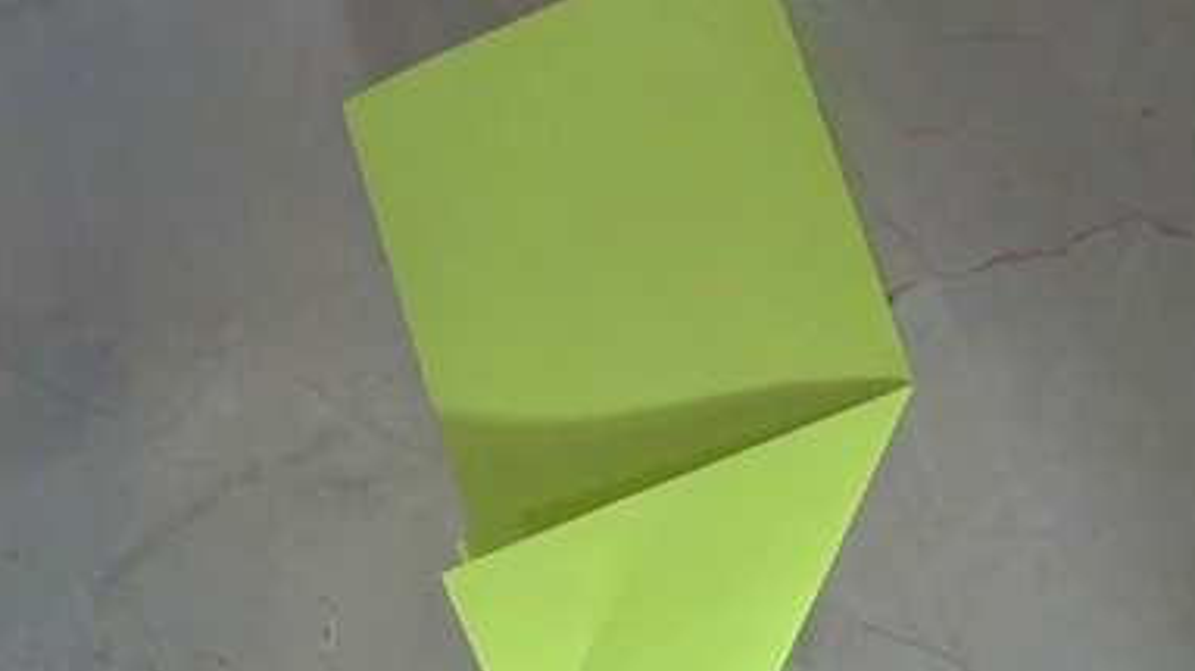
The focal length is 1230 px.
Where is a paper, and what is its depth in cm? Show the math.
Pixel: (663, 354)
Opposite edges: (469, 533), (910, 378)
Apparent size = √((910 - 469)² + (533 - 378)²) = 467 px
True size ≈ 9.3 cm
Depth = focal length × true size / apparent size = 1230 × 9.3 / 467 = 24.5 cm
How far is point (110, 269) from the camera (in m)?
0.354
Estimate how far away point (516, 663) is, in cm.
23.0
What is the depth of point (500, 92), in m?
0.249
